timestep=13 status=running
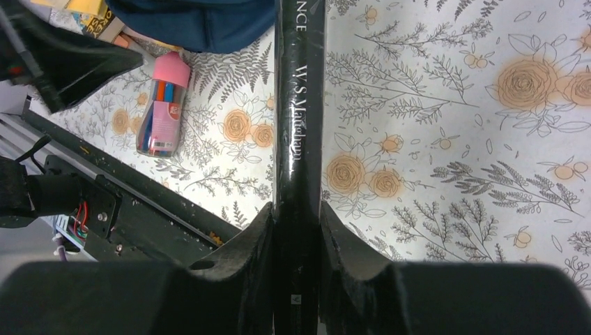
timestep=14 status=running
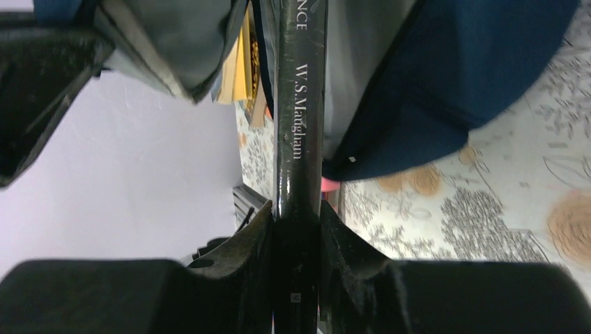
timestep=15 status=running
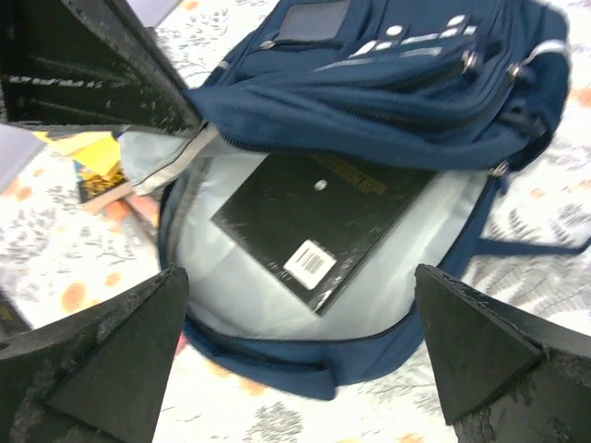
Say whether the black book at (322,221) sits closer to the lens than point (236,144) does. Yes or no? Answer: no
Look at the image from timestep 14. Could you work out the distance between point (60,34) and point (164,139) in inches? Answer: 24.6
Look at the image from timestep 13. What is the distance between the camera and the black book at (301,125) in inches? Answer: 4.0
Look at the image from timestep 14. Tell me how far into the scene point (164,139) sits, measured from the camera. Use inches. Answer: 27.5
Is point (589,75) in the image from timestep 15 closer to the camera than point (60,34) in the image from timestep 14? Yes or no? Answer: no
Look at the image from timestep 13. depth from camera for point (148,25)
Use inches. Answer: 13.2
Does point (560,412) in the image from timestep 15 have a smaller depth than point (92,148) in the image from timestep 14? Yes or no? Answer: yes
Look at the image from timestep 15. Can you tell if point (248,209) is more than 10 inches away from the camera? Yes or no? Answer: yes
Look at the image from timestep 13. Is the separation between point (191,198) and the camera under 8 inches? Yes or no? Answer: no
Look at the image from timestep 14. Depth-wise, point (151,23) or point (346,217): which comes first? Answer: point (151,23)
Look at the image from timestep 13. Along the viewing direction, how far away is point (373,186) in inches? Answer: 11.7
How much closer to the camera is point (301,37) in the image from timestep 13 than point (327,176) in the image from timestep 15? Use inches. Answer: 11.2
